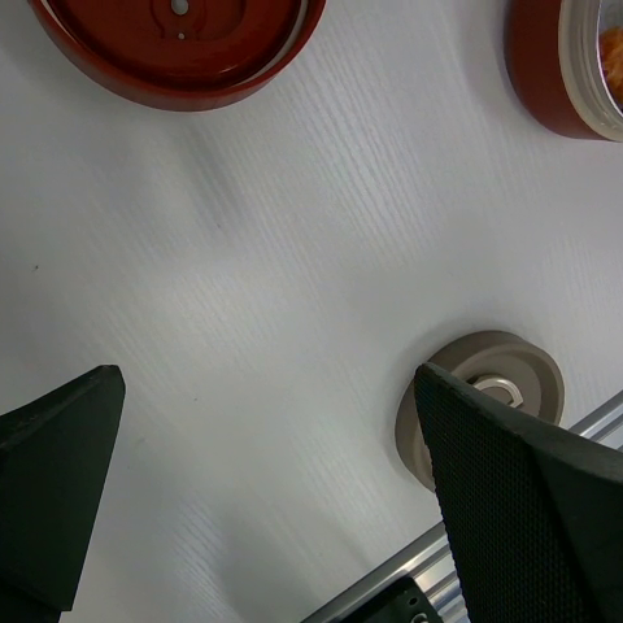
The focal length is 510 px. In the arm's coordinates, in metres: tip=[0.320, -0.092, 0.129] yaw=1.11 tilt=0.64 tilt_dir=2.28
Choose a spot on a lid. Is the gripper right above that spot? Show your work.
Lid: pixel (174, 44)
Where the gripper would land: (203, 288)
Error right in the picture ≈ -0.012 m
Error up in the picture ≈ 0.103 m
Picture right, in the arm's axes = (cos(yaw), sin(yaw)) = (cos(1.11), sin(1.11)) = (0.445, 0.896)
Picture up, in the arm's axes = (-sin(yaw), cos(yaw)) = (-0.896, 0.445)
Move = error right · picture right + error up · picture up = -0.012 · (0.445, 0.896) + 0.103 · (-0.896, 0.445) = (-0.098, 0.035) m
New position = tip + move = (0.320, -0.092) + (-0.098, 0.035) = (0.222, -0.057) m
Distance to move = √((-0.098)² + 0.035²) = 0.104 m
Lined up (within 0.02 m)? 0.104 ≥ 0.02, so no
